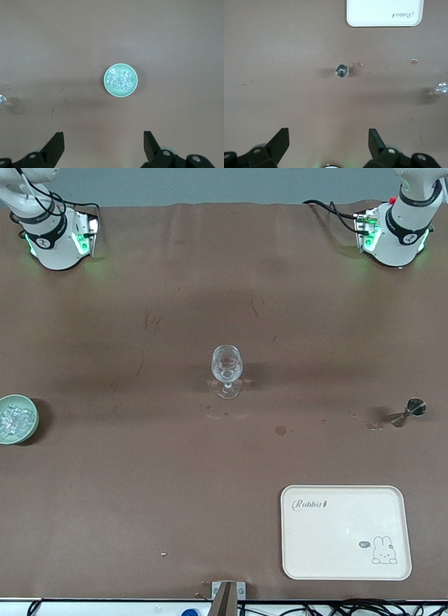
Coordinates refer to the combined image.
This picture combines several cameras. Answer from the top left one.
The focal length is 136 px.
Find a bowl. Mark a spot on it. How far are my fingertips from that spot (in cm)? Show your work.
Where the fingertips would meet: at (103, 133), depth ≈ 16.4 cm
Bowl: at (135, 84), depth ≈ 54.2 cm
Forward = object depth - fingertip depth = 54.2 - 16.4 = 37.8 cm
Right of the fingertips ≈ 10.3 cm
Down from the fingertips ≈ -6.0 cm
Straight-line distance = √(forward² + right² + down²) = √(37.8² + 10.3² + (-6.0)²) = 39.6 cm
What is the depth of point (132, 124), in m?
0.619
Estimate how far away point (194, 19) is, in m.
0.539
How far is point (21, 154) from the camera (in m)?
0.668
